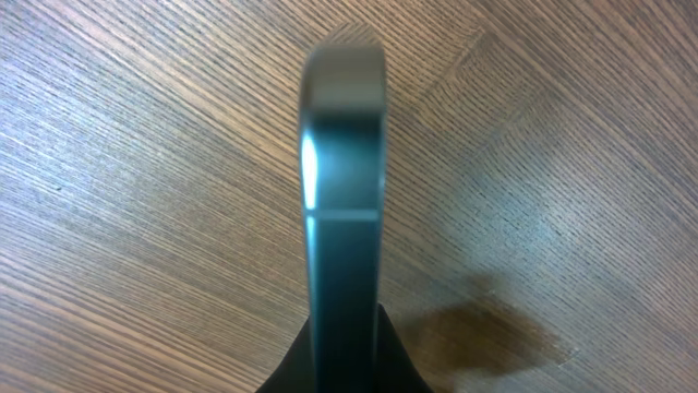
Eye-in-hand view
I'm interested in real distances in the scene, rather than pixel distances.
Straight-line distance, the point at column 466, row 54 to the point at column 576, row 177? approx. 8.3 cm
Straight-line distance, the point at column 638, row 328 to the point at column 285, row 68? approx. 25.5 cm
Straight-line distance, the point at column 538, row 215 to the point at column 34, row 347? approx. 29.6 cm
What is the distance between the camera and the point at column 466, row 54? approx. 14.4 cm
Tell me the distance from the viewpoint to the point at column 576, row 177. approx. 17.0 cm
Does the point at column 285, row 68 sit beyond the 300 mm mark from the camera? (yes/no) no
